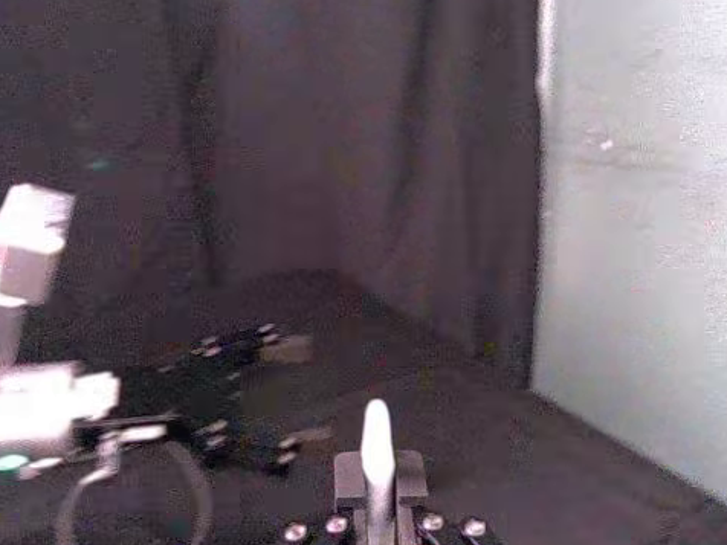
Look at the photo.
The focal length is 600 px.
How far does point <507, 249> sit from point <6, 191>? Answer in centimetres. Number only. 68.2
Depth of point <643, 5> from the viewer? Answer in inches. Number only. 28.0
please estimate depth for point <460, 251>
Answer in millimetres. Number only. 938
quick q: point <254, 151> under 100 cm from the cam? yes
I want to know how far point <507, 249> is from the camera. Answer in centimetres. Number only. 91.0
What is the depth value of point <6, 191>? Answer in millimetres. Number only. 702
